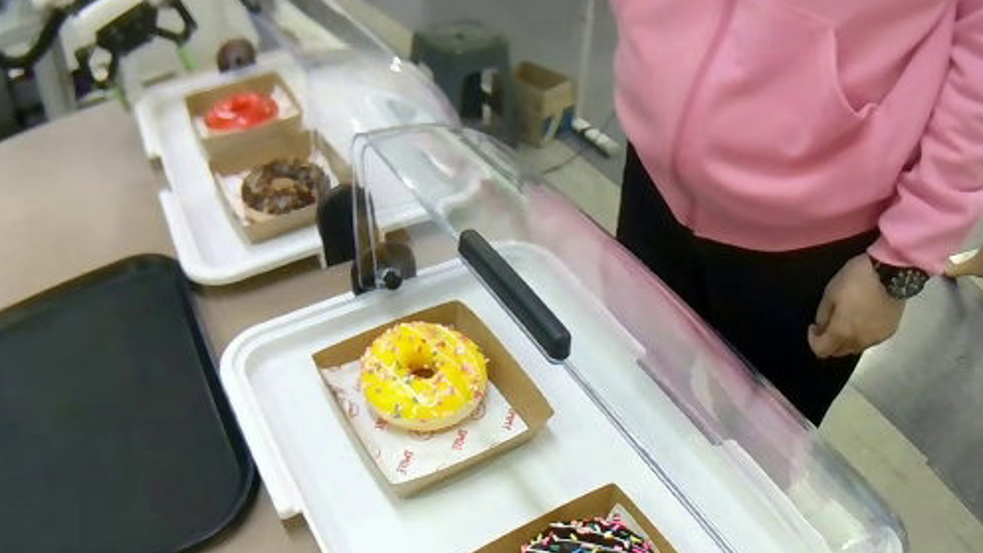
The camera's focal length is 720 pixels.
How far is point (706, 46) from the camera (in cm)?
54.9
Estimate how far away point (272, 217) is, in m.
0.655
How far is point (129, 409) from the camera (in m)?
0.519
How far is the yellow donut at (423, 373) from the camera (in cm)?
52.4
